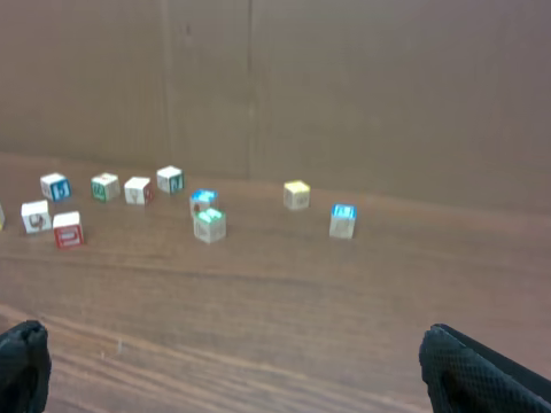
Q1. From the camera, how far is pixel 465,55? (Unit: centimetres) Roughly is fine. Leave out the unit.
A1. 51

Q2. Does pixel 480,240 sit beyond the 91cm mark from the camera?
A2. nope

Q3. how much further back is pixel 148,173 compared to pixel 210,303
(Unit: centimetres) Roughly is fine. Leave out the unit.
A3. 29

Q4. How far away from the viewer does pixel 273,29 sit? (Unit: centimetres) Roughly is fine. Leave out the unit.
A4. 54

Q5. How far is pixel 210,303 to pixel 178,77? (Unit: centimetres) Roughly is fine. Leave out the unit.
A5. 40

